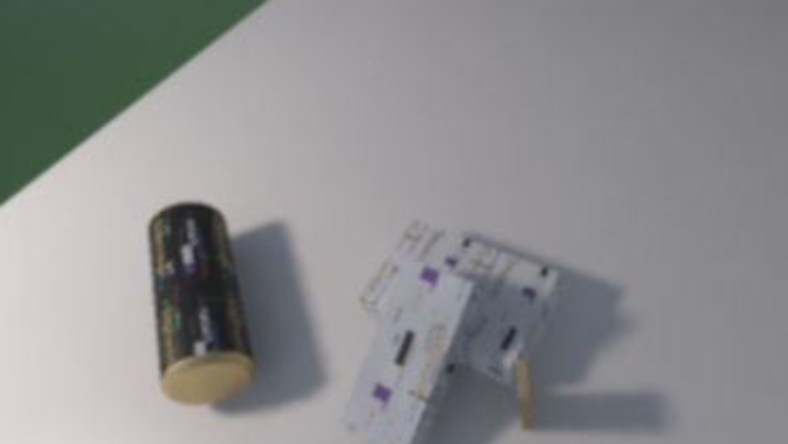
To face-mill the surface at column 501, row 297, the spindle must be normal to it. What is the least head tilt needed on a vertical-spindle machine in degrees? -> 0
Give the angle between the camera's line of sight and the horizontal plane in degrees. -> 50
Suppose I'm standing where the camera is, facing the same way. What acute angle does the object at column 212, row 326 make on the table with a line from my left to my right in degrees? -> 72
